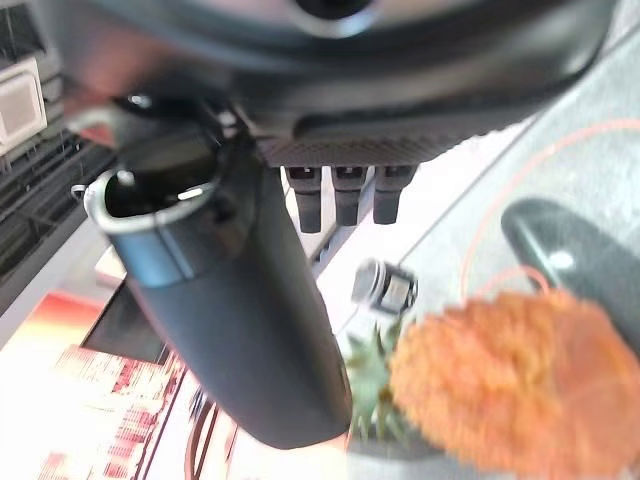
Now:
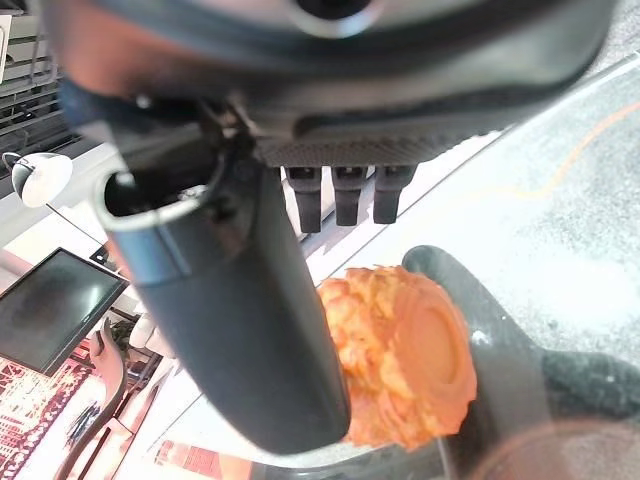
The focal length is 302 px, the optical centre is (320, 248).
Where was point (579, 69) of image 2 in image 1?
on the gripper
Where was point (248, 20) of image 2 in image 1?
on the gripper
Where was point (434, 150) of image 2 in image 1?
on the gripper
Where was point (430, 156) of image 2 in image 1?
on the gripper
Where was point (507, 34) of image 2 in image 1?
on the gripper
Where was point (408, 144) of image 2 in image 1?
on the gripper
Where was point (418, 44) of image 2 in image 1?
on the gripper
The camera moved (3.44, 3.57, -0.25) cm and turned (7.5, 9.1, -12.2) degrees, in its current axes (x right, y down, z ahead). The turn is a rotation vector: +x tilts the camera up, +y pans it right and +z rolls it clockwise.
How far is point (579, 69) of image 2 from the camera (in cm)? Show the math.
Same point in image 1: it moves with the camera, so can't triangulate
Estimated depth ≈ 4.7 cm
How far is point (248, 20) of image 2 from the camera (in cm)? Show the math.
Same point in image 1: it moves with the camera, so can't triangulate
Estimated depth ≈ 4.0 cm
